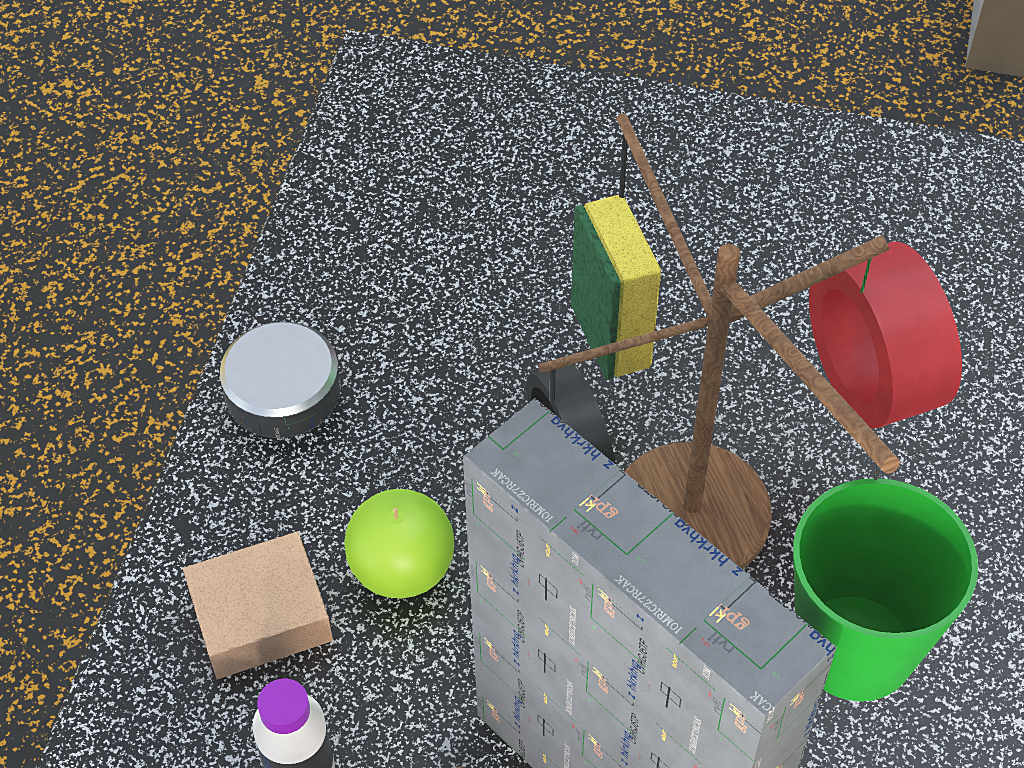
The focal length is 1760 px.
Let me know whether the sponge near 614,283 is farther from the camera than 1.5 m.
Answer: no
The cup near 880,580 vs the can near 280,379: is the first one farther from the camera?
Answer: no
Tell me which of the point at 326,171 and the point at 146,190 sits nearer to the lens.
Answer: the point at 326,171
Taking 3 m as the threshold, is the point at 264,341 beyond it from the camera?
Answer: no
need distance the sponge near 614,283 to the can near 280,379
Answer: 0.273 m
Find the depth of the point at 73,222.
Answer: 2.457 m
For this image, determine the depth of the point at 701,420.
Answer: 1.125 m
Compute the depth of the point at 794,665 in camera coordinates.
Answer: 0.823 m
